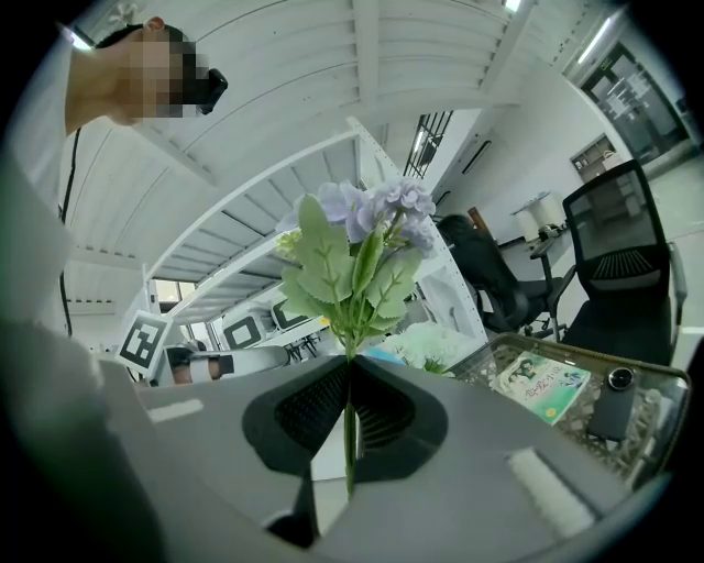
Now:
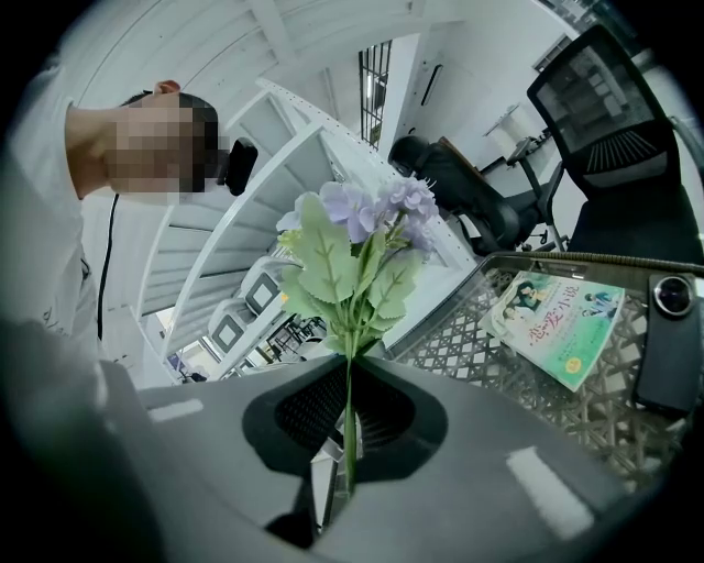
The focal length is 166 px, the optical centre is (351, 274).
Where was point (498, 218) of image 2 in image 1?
[511, 300]
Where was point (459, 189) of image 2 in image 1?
[483, 267]
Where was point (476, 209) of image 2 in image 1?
[495, 289]
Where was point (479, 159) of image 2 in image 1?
[500, 234]
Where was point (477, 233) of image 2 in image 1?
[491, 309]
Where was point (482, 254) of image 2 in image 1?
[490, 328]
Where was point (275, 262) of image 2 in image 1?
hidden
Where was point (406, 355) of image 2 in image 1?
hidden
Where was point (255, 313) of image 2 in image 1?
[277, 325]
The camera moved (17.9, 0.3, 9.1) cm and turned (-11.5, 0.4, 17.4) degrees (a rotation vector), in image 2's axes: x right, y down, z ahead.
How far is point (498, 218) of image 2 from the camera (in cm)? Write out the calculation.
Same point in image 1: (511, 300)
Lens distortion: too large to triangulate
Estimated depth ≈ 62.9 cm
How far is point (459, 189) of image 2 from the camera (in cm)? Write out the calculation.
Same point in image 1: (483, 267)
Lens distortion: too large to triangulate
Estimated depth ≈ 67.3 cm
